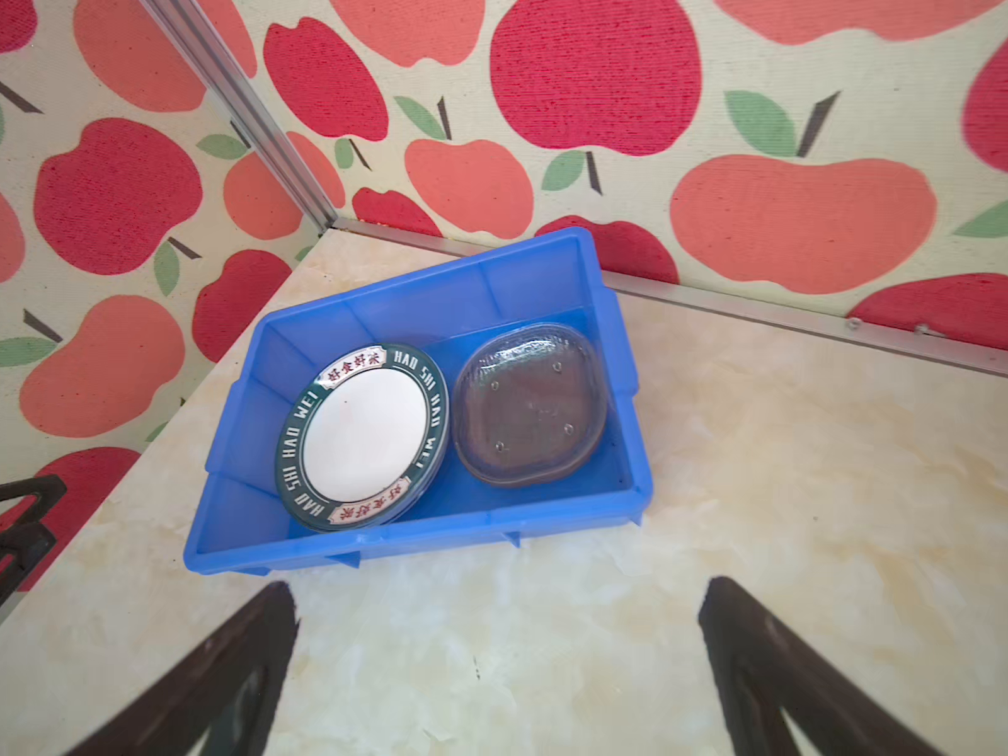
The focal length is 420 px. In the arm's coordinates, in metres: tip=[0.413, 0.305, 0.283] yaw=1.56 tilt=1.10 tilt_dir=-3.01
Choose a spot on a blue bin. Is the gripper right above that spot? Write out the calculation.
Blue bin: pixel (446, 308)
Where the gripper would land: (591, 655)
Offset right in the picture: about -0.110 m
Offset up in the picture: about 0.291 m
Picture right, in the arm's axes = (cos(yaw), sin(yaw)) = (cos(1.56), sin(1.56)) = (0.011, 1.000)
Picture up, in the arm's axes = (-sin(yaw), cos(yaw)) = (-1.000, 0.011)
Move = offset right * picture right + offset up * picture up = -0.110 * (0.011, 1.000) + 0.291 * (-1.000, 0.011) = (-0.292, -0.107) m
Goal = tip + move = (0.413, 0.305) + (-0.292, -0.107) = (0.121, 0.198) m
Distance to move = sqrt((-0.292)^2 + (-0.107)^2) = 0.311 m
Lined up (within 0.02 m)? 0.311 >= 0.02, so no
